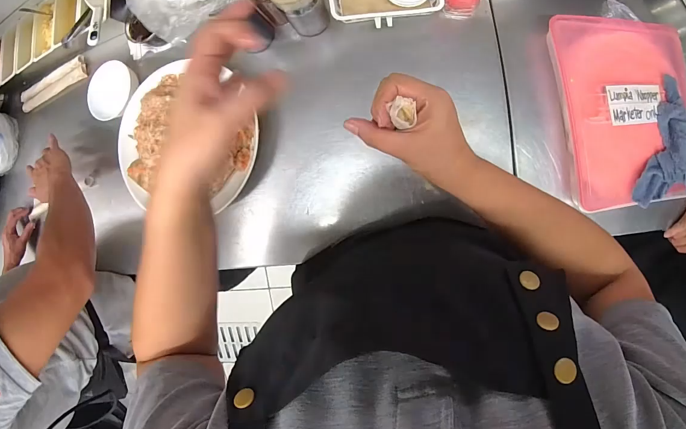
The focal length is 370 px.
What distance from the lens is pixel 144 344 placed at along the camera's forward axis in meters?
0.32

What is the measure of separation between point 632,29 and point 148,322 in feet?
2.58

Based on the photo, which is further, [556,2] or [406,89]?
[556,2]

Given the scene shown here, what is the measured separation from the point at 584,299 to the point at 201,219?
14.03 inches

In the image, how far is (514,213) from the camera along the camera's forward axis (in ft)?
1.05

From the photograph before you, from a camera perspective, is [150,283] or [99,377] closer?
[150,283]

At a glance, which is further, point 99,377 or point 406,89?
point 99,377

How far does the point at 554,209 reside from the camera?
0.32 metres

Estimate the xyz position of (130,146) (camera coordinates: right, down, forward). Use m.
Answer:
(-0.331, -0.112, 0.505)

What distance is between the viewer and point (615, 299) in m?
0.28

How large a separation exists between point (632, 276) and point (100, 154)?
0.84 m

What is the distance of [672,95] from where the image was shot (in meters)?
0.42

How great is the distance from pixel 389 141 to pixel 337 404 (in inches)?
9.11

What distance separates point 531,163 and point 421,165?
0.28 metres

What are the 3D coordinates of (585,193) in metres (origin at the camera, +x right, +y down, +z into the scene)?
(0.357, -0.037, 0.462)

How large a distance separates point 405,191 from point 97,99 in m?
0.55

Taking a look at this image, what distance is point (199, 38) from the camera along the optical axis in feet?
0.79

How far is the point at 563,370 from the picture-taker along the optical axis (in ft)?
0.56

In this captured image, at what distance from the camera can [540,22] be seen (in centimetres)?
50.0

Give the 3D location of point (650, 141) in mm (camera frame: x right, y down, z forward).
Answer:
(506, -132, 446)

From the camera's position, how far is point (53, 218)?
37.5 cm
